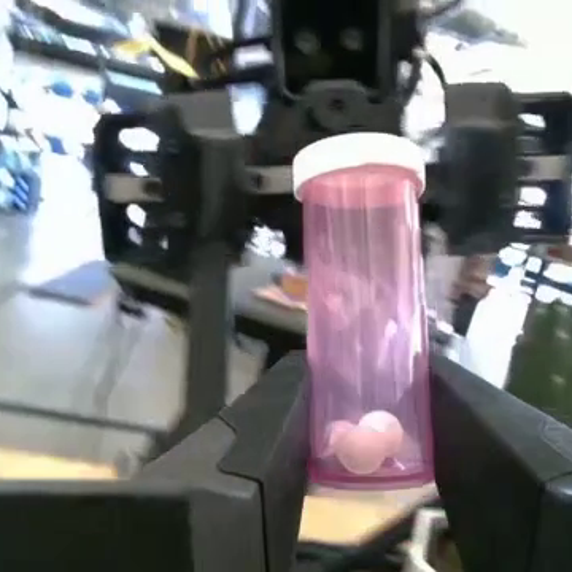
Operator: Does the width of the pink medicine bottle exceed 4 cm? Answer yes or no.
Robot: no
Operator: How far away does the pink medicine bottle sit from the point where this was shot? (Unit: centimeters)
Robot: about 9.9 cm
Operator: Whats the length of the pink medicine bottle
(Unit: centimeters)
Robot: about 6.6 cm
